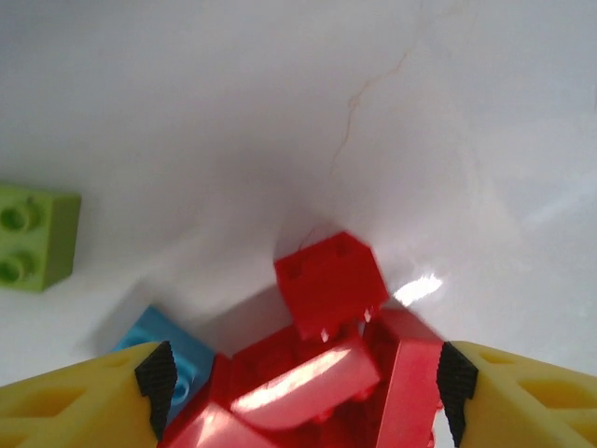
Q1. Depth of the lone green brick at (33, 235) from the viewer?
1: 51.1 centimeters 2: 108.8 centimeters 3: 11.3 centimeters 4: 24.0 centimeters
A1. 3

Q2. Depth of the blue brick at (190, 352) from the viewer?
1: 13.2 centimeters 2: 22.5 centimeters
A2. 1

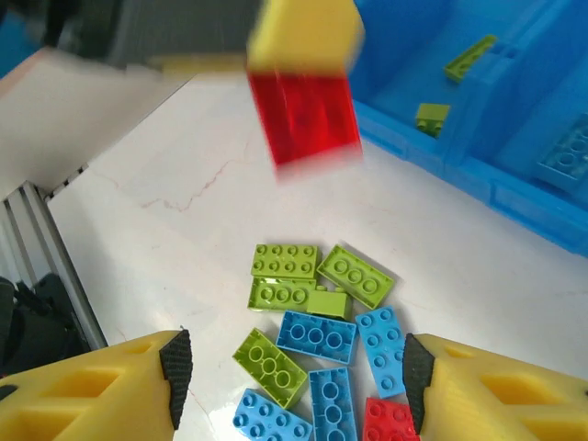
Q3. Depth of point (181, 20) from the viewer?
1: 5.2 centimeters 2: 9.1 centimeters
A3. 2

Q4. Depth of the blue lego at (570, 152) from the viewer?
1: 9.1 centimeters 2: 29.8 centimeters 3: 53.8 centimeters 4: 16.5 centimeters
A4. 2

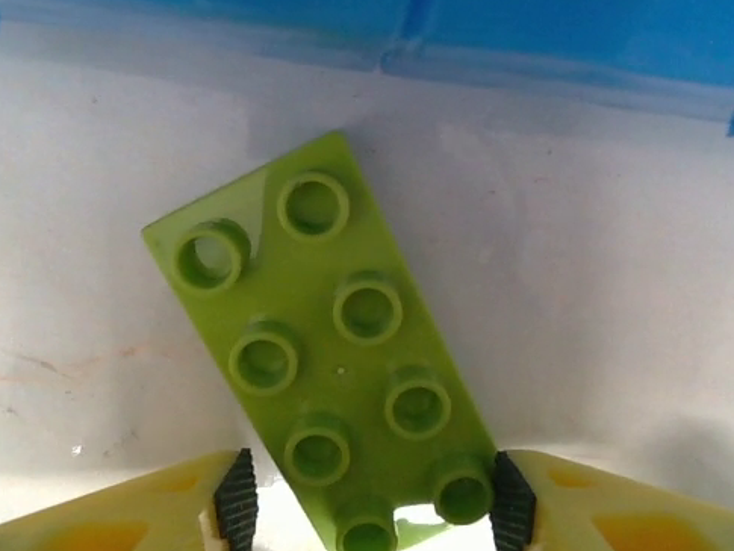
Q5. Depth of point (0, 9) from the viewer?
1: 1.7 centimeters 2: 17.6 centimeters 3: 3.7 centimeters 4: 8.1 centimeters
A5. 4

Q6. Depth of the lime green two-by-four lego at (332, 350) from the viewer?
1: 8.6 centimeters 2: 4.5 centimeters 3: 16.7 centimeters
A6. 1

